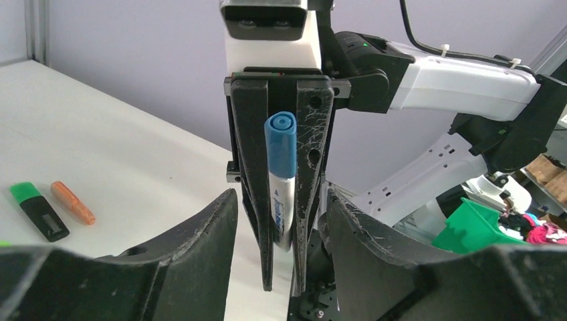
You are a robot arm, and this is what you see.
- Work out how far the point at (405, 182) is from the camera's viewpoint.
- Estimated at 0.420 metres.
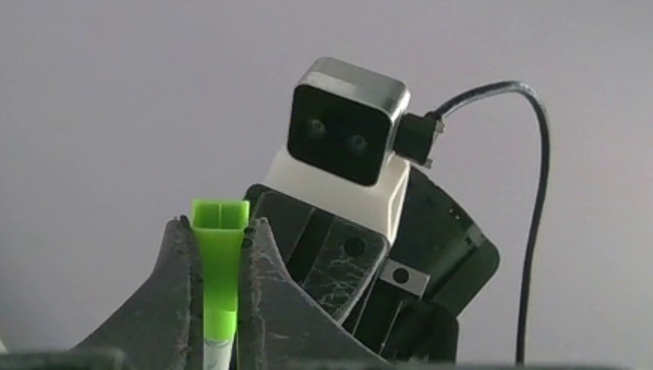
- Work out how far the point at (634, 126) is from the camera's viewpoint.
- Estimated at 0.745 metres.
